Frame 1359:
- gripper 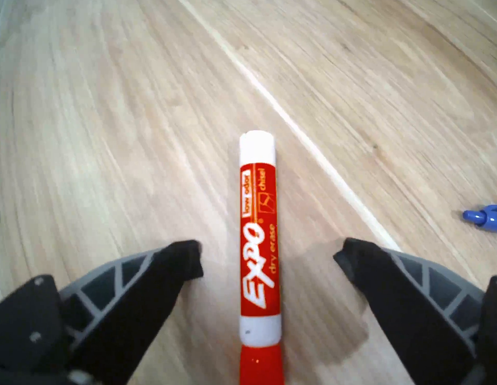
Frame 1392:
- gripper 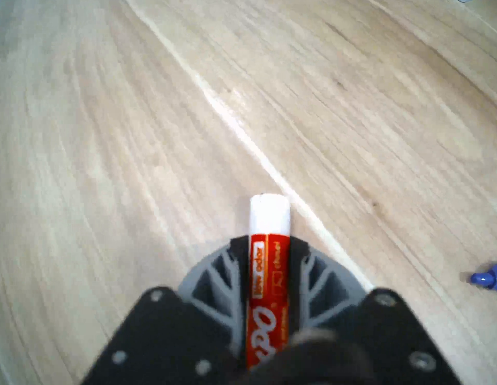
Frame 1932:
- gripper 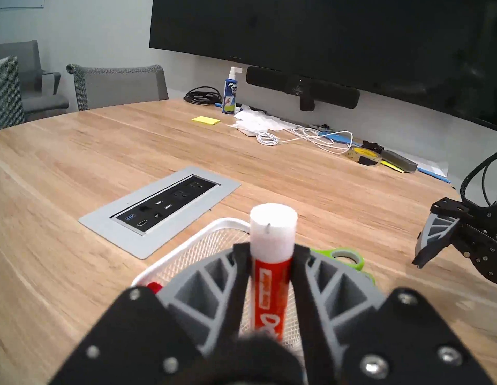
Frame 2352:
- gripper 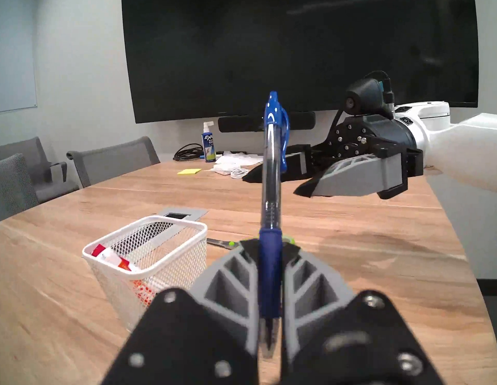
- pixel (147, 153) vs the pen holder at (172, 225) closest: the pen holder at (172, 225)
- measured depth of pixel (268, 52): 101.7 cm
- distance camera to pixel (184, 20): 112.1 cm
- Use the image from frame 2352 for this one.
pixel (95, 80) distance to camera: 162.3 cm
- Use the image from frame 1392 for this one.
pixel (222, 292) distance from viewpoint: 8.3 cm
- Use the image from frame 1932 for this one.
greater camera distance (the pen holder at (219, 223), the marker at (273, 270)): the pen holder
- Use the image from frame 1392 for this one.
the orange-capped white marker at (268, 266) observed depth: 9.9 cm
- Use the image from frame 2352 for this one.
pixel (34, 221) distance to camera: 63.3 cm
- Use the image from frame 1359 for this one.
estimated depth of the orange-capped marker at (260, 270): 10.2 cm
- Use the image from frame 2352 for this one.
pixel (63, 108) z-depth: 186.3 cm
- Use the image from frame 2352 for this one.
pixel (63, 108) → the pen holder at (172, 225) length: 221.1 cm
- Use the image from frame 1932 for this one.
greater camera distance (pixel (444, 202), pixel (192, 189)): pixel (192, 189)
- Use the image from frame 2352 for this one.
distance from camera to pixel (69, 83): 174.7 cm
